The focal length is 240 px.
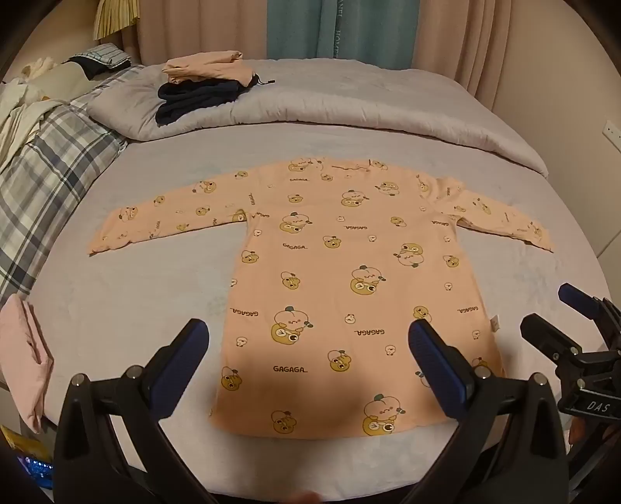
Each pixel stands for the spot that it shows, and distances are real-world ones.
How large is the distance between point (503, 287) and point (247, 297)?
38.7 cm

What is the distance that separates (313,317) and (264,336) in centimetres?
6.0

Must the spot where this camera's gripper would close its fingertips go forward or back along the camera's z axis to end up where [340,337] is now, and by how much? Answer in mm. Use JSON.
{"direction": "forward", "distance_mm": 123}

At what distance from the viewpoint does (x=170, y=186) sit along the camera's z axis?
41.9 centimetres

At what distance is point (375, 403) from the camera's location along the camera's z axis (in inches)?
8.19

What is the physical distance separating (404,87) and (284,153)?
2.318 ft

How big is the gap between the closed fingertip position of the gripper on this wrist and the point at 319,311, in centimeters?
14.5

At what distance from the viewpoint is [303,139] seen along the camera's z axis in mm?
527

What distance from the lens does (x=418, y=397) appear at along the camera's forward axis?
8.19 inches

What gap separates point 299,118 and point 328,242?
42.5cm

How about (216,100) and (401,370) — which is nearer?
(401,370)

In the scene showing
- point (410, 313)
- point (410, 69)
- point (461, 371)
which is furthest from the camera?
point (410, 69)

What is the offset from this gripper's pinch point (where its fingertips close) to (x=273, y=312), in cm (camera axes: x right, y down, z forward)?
(-4.3, 2.9, 13.9)

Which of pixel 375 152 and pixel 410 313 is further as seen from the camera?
pixel 375 152

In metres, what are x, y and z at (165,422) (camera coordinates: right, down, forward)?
(-0.161, 0.182, 0.181)

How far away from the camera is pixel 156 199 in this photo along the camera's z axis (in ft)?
1.283

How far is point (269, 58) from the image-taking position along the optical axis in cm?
95.3

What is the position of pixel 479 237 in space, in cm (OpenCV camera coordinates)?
(30.7, -3.7, 36.0)

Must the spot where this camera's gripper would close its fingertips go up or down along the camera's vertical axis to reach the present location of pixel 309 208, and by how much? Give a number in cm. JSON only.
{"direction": "up", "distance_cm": 11.2}

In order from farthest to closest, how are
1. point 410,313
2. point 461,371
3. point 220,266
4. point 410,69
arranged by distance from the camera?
point 410,69 → point 220,266 → point 410,313 → point 461,371

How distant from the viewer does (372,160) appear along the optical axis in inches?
18.32

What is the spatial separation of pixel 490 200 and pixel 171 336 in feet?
2.138

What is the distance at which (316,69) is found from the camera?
81.9cm

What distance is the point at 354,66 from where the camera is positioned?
2.946ft

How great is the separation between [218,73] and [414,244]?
646 mm

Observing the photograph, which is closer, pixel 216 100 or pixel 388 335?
pixel 388 335

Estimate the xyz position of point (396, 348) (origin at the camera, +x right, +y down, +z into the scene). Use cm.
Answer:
(9.6, 10.3, 24.5)
